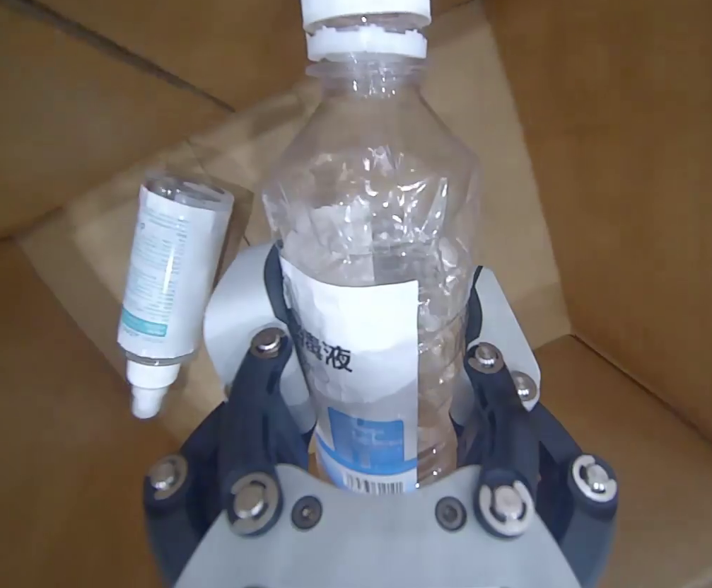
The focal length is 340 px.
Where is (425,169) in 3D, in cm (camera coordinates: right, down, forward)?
(1.8, -3.1, 8.3)

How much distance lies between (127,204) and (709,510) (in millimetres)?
342

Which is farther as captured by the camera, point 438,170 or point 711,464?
point 711,464

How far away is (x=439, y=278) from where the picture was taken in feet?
0.303

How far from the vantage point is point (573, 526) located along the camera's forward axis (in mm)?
65

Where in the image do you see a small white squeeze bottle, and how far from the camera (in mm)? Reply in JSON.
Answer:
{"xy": [170, 279], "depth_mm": 178}

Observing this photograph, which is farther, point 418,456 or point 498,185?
point 498,185

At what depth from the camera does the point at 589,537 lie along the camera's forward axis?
0.207 feet

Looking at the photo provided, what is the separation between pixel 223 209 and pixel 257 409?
132mm

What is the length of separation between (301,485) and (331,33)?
0.334 ft

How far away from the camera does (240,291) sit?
0.105m

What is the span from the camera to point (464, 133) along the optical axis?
0.201m

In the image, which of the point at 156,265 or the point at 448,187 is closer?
the point at 448,187

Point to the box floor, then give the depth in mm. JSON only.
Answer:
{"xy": [90, 271], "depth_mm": 217}

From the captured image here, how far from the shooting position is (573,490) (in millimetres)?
68

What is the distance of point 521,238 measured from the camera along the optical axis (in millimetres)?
225

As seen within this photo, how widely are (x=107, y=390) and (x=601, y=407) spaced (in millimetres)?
310

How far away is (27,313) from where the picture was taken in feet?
0.637

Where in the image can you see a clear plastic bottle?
(371,208)

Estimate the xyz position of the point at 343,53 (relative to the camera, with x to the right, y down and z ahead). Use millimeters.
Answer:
(-3, -61, 82)
